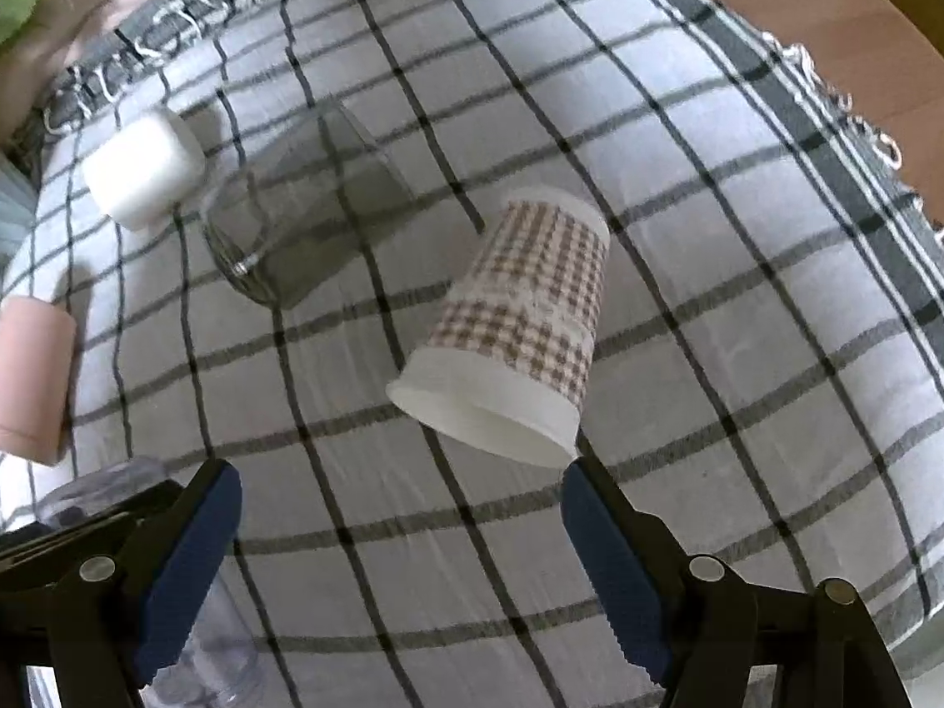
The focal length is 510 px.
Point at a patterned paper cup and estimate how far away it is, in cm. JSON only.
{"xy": [501, 371], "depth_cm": 15.1}
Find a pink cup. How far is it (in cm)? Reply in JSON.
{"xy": [15, 408], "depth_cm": 24.9}
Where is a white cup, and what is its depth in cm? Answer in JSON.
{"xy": [149, 163], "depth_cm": 27.4}
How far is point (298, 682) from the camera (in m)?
0.198
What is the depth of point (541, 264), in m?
0.168
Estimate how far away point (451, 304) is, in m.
0.176
